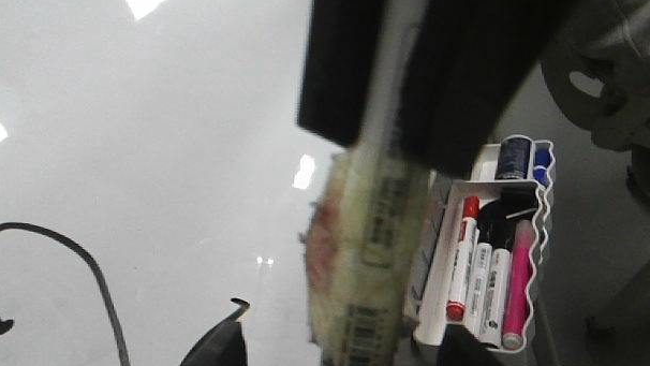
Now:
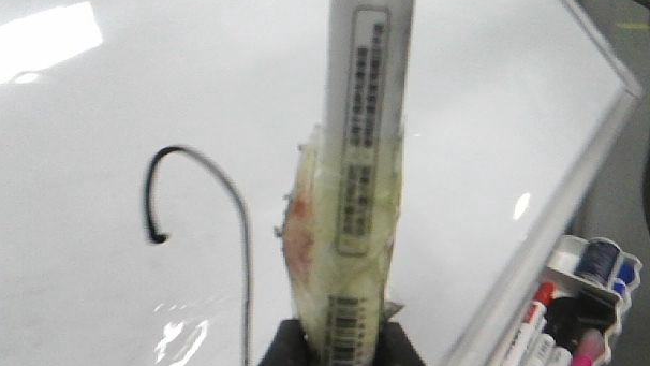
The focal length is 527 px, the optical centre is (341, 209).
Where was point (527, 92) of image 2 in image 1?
hidden
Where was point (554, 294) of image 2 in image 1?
[479, 205]
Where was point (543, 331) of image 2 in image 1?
[478, 241]
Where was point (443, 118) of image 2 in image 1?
[283, 88]
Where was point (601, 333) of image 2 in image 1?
[529, 220]
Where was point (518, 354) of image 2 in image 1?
[462, 272]
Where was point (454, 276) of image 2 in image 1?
hidden
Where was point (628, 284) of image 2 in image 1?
[547, 167]
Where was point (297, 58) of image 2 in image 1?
[106, 87]
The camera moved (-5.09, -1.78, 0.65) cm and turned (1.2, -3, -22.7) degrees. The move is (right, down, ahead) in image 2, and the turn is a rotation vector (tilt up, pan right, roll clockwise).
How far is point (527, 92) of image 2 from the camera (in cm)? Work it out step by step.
Same point in image 1: hidden, so can't triangulate
Depth ~ 39.5 cm
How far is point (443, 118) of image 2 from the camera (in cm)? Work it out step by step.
Same point in image 1: (283, 88)
Lens distortion: small
Without the rotation = (283, 88) rotated by (-1.2, 3, 22.7) degrees = (359, 92)
Shift in x = 359 - 443 = -84 px
Pixels from centre = 359 - 341 = 18 px
Depth = (focal length * move right - pixels from centre * move ahead) / shift = (527 * (-5.09) - 18 * 0.65) / (-84) = (-2682.43 - 11.7) / (-84) = -2694.13 / (-84) = 32.1 cm
